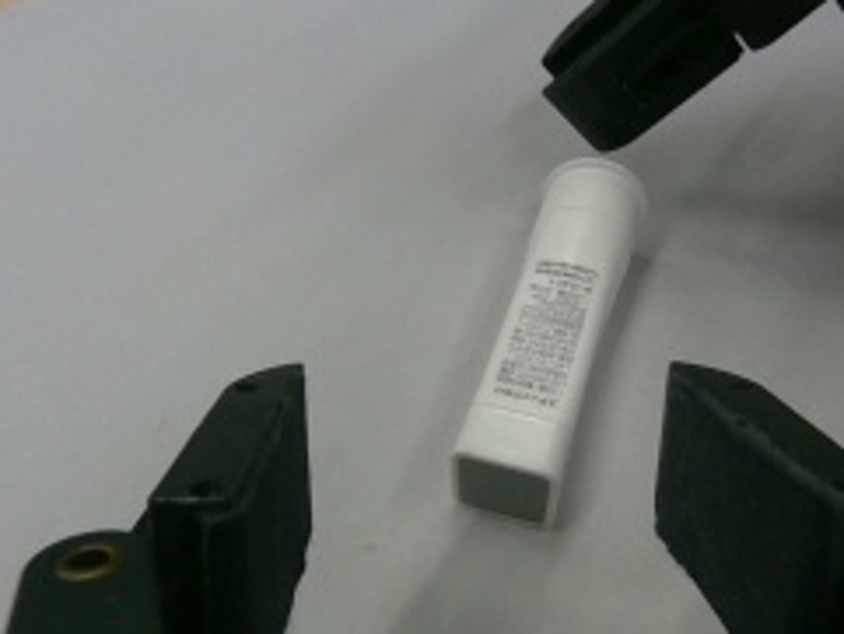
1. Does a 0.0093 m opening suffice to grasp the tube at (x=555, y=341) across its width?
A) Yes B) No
B
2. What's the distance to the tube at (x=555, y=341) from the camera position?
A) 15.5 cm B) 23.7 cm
A
